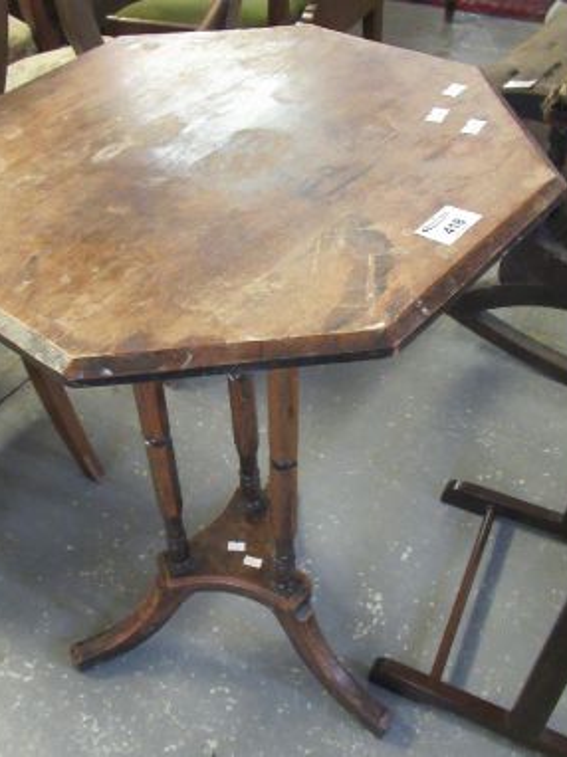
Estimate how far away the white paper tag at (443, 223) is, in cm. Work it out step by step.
Edge pixels: (414, 232), (481, 216)
True span: about 7.1 cm
Span in the image = sqrt((481 - 414)^2 + (232 - 216)^2) = 69 px
Focal length: about 770 px
Distance = focal length * true span / span in the image = 770 * 7.1 / 69 = 79.2 cm
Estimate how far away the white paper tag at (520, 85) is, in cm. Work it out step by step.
Edge pixels: (503, 84), (535, 84)
True span: about 7.3 cm
Span in the image = 535 - 503 = 32 px
Distance = focal length * true span / span in the image = 770 * 7.3 / 32 = 175.7 cm
